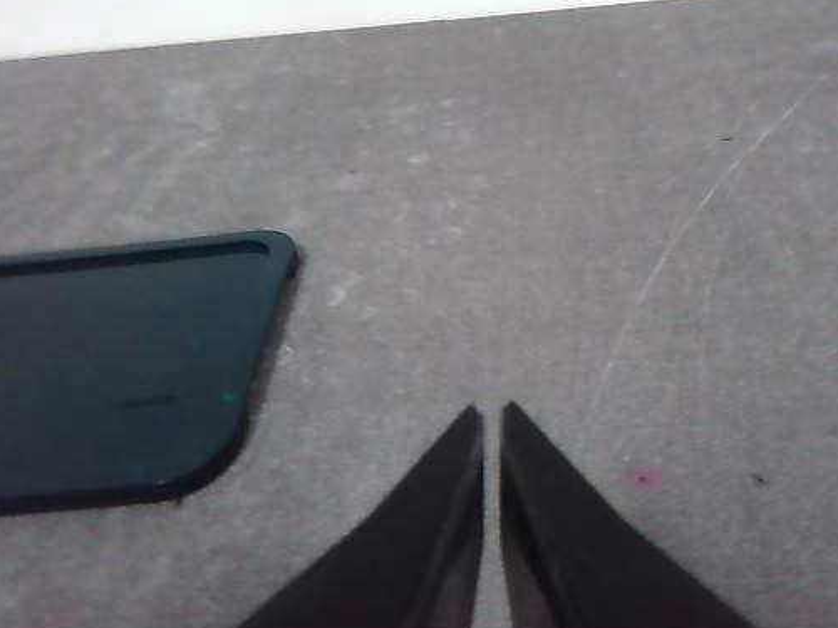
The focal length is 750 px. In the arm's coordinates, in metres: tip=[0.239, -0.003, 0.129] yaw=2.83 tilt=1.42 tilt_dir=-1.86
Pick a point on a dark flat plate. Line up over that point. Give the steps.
Dark flat plate: pixel (98, 360)
Where the gripper would land: below the image
Gap right in the image: about -0.183 m
Gap up in the image: about 0.164 m
Image right, in the arm's axes = (cos(yaw), sin(yaw)) = (cos(2.83), sin(2.83)) = (-0.952, 0.307)
Image up, in the arm's axes = (-sin(yaw), cos(yaw)) = (-0.307, -0.952)
Move = gap right * image right + gap up * image up = -0.183 * (-0.952, 0.307) + 0.164 * (-0.307, -0.952) = (0.124, -0.212) m
Target = tip + move = (0.239, -0.003) + (0.124, -0.212) = (0.363, -0.215) m
Length of the move = sqrt(0.124^2 + (-0.212)^2) = 0.246 m
Lined up to begin with (within 0.02 m)? 0.246 >= 0.02, so no
